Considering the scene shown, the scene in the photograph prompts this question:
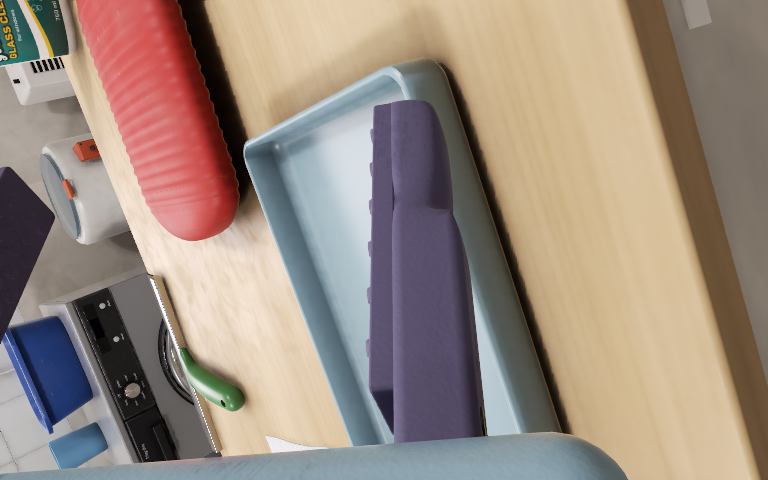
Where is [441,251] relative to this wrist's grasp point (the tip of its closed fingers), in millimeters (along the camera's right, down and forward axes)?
(9, 21, -31)

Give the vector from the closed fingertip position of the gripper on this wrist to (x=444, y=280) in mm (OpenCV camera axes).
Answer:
(9, 25, -34)

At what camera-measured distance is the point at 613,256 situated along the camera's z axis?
26.1 cm

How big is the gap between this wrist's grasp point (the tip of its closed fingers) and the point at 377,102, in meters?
0.226

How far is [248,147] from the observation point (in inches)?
16.28

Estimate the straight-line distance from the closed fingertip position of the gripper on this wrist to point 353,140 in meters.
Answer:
0.251

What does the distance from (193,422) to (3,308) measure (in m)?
1.970

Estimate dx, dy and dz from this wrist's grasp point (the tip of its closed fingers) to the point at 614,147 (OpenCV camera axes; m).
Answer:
(0.091, -0.017, 0.126)

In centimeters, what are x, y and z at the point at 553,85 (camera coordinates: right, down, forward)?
(6.9, -6.3, 25.5)

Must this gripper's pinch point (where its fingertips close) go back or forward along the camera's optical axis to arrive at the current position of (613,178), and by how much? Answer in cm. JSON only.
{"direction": "forward", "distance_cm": 13.1}

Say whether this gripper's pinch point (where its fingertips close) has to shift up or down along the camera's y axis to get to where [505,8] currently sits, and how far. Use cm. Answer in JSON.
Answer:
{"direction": "up", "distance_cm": 7.7}

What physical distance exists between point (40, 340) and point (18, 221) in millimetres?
1978

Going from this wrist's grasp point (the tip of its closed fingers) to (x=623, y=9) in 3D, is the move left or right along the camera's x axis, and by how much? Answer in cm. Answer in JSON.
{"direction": "right", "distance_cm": 8.7}

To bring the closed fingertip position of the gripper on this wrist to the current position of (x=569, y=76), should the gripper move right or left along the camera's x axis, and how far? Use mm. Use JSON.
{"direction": "right", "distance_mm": 75}

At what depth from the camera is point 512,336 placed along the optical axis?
0.302m

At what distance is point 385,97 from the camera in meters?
0.330

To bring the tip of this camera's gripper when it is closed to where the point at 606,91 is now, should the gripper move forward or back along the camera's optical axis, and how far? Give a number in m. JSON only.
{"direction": "forward", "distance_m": 0.121}

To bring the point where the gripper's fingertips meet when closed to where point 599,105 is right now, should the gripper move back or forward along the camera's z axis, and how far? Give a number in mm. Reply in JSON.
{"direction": "forward", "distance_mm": 125}

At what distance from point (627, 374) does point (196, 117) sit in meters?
0.332

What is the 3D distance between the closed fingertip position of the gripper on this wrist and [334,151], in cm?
27.0
